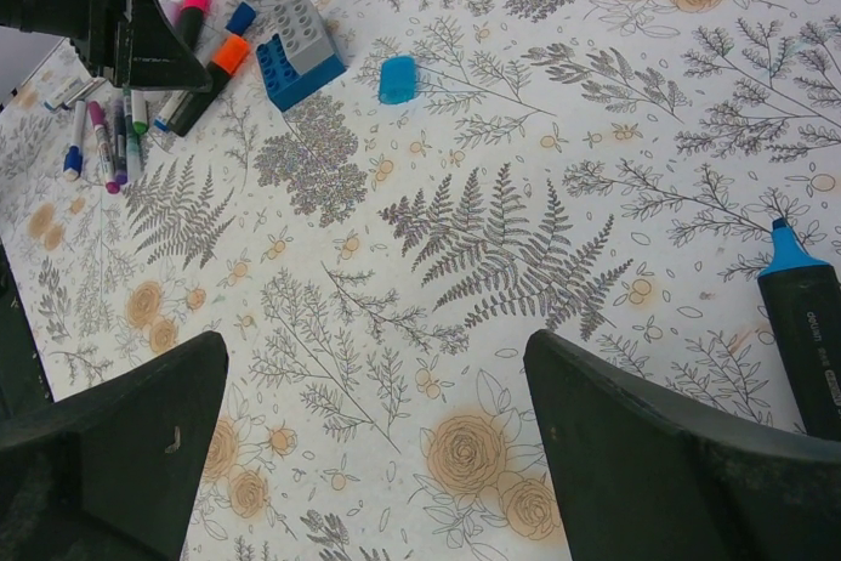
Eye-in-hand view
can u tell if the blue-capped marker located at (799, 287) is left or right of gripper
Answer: Right.
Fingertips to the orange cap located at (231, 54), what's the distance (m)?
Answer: 0.414 m.
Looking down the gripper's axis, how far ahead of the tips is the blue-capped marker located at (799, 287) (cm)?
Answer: 5.8 cm.
